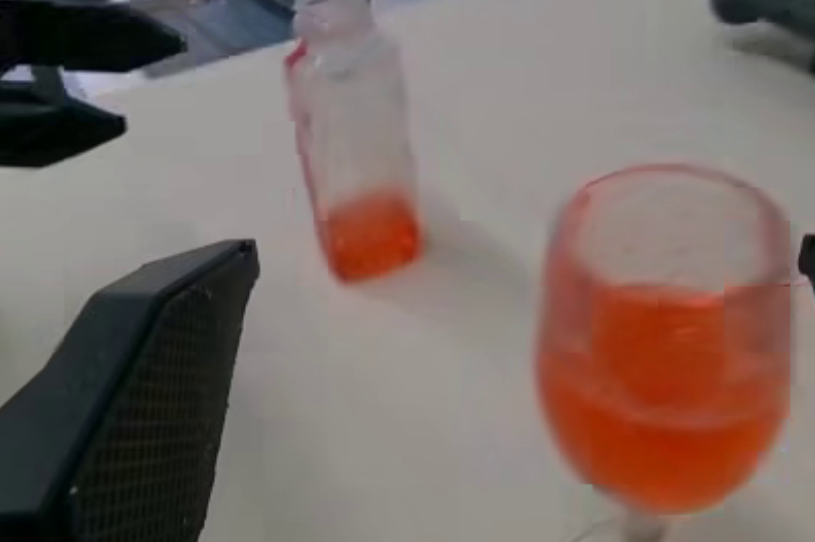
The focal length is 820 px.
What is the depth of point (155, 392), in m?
0.071
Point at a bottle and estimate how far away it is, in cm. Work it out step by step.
Position in the image: (343, 69)
Edges: (299, 138), (407, 123)
Span in the image = √((407 − 299)² + (138 − 123)²) = 109 px
Real span ≈ 5.4 cm
Depth = focal length × real span ÷ span in the image = 820 × 5.4 ÷ 109 = 40.6 cm
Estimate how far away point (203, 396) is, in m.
0.082
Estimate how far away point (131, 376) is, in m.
0.067
